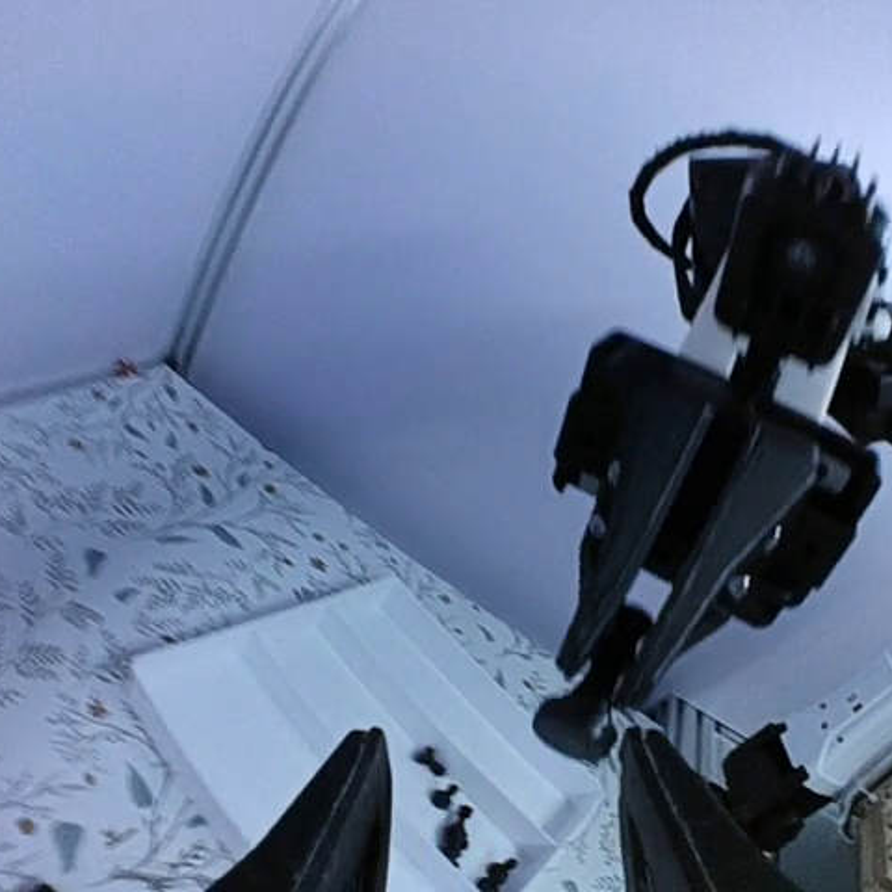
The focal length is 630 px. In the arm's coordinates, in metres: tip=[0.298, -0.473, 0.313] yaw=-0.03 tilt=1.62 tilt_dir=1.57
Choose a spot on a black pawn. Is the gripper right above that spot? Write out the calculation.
Black pawn: pixel (454, 840)
Where the gripper would land: below the picture
Offset right in the picture ≈ 0.128 m
Offset up in the picture ≈ 0.172 m
Picture right, in the arm's axes = (cos(yaw), sin(yaw)) = (cos(-0.03), sin(-0.03)) = (1.000, -0.030)
Picture up, in the arm's axes = (-sin(yaw), cos(yaw)) = (0.030, 1.000)
Move = offset right × picture right + offset up × picture up = 0.128 × (1.000, -0.030) + 0.172 × (0.030, 1.000) = (0.133, 0.168) m
Goal = tip + move = (0.298, -0.473) + (0.133, 0.168) = (0.431, -0.305) m
Length of the move = √(0.133² + 0.168²) = 0.214 m
Lined up (within 0.02 m)? 0.214 ≥ 0.02, so no
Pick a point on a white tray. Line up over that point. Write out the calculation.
White tray: pixel (246, 707)
Where the gripper would land: below the picture
Offset right in the picture ≈ -0.035 m
Offset up in the picture ≈ 0.217 m
Picture right, in the arm's axes = (cos(yaw), sin(yaw)) = (cos(-0.03), sin(-0.03)) = (1.000, -0.030)
Picture up, in the arm's axes = (-sin(yaw), cos(yaw)) = (0.030, 1.000)
Move = offset right × picture right + offset up × picture up = -0.035 × (1.000, -0.030) + 0.217 × (0.030, 1.000) = (-0.028, 0.218) m
Goal = tip + move = (0.298, -0.473) + (-0.028, 0.218) = (0.270, -0.255) m
Length of the move = √((-0.028)² + 0.218²) = 0.220 m
Lined up already (within 0.02 m)? 0.220 ≥ 0.02, so no
